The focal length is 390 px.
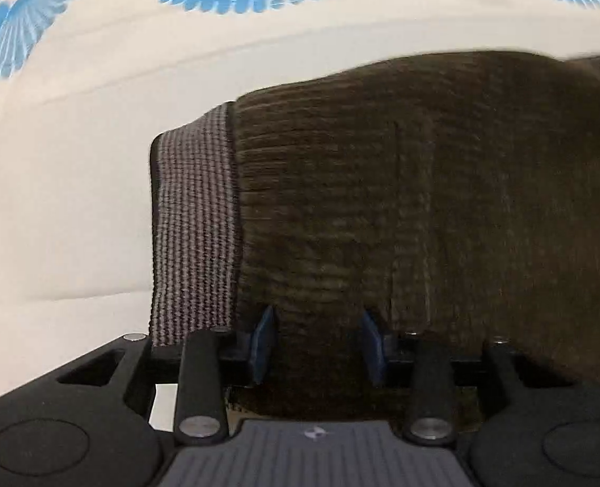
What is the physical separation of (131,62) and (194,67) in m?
0.050

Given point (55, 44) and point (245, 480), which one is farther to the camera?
point (55, 44)

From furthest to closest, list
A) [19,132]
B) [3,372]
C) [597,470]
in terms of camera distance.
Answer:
[19,132], [3,372], [597,470]

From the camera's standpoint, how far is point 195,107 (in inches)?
9.04

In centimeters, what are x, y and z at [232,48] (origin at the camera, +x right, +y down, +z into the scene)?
(-4.7, -13.0, 24.1)

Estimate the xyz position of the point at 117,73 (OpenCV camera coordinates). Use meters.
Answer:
(-0.130, -0.117, 0.239)

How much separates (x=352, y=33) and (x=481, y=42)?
9.7 cm

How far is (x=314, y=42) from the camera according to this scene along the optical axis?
0.791 ft

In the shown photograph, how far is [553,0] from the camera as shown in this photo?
253 mm

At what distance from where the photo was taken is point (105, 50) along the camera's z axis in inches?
9.65

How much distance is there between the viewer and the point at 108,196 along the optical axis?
0.709 ft

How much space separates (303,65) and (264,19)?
0.174ft

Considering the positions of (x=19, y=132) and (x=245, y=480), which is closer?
(x=245, y=480)

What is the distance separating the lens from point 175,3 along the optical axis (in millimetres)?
254

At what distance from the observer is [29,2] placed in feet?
0.890

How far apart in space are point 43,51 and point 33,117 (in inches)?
2.77

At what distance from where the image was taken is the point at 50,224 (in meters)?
0.214

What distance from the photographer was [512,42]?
9.46 inches

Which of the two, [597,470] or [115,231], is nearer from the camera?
[597,470]

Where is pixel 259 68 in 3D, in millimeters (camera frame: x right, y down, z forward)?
(-27, -112, 236)

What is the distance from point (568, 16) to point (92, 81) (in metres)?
0.400

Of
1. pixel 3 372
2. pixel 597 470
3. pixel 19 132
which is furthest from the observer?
pixel 19 132

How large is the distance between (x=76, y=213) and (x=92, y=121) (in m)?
0.064
